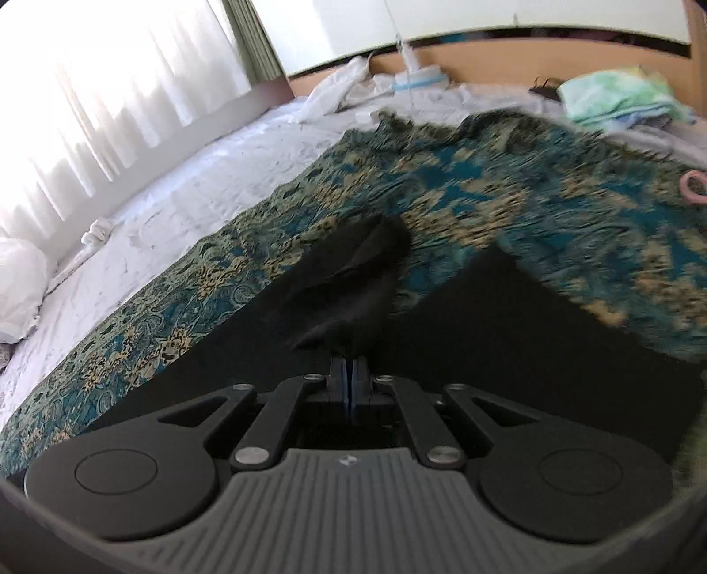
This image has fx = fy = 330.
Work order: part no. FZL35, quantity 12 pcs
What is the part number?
FZL35
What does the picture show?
A gripper holds a piece of black cloth over a bed with a dark patterned fabric spread on it.
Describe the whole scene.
A gripper in the foreground pinches black cloth lying on a teal and gold patterned fabric, which covers much of a bed with pale sheets. Behind it are a wooden board and a white wall, with a folded pastel cloth on the right. Bright light comes through white curtains on the left.
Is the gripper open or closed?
Closed, on black cloth
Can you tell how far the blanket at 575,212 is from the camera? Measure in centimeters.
Roughly 22.6 cm from the viewpoint.
